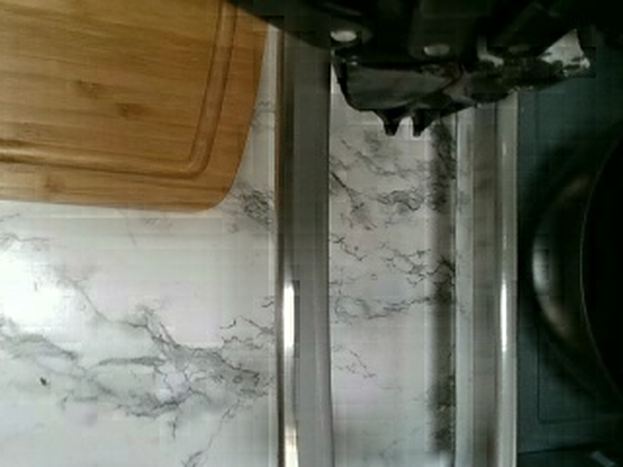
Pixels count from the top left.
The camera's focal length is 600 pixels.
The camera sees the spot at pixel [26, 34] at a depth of 259 mm.
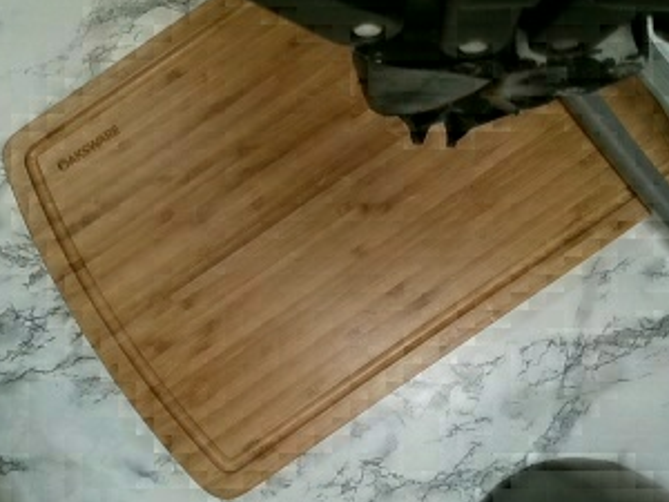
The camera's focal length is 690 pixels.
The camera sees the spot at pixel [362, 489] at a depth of 459 mm.
